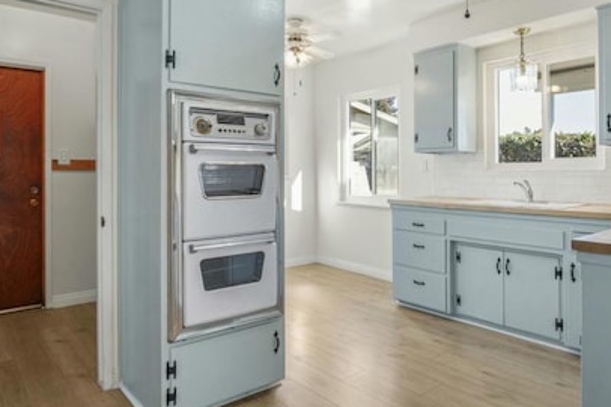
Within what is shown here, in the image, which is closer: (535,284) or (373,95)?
(535,284)

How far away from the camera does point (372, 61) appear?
5.10 metres

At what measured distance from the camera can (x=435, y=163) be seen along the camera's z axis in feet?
14.5

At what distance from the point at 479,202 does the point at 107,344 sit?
2771 millimetres

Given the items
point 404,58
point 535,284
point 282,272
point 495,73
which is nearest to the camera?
point 282,272

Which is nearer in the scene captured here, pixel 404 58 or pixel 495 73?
pixel 495 73

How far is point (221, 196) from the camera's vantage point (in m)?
2.24

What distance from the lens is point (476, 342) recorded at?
126 inches

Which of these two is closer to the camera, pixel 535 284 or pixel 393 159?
pixel 535 284

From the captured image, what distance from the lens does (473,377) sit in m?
2.67

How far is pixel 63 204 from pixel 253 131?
269 centimetres

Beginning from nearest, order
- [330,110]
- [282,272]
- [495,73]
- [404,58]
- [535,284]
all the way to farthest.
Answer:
[282,272] → [535,284] → [495,73] → [404,58] → [330,110]

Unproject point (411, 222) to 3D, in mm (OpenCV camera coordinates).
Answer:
(921, 152, 3869)

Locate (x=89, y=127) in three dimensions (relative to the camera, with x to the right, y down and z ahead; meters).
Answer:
(-2.02, -0.72, 4.22)

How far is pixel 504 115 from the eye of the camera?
3939mm

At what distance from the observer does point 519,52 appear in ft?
12.2

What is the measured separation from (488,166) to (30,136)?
13.5 feet

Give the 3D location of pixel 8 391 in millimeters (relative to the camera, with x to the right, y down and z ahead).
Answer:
(-1625, 1016, 2593)

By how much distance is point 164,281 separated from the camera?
211 cm

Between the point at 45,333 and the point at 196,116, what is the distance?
2.39 m

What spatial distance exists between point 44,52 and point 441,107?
11.7ft

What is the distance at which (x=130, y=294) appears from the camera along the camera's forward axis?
8.05 ft

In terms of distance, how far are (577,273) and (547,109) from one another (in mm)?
1459
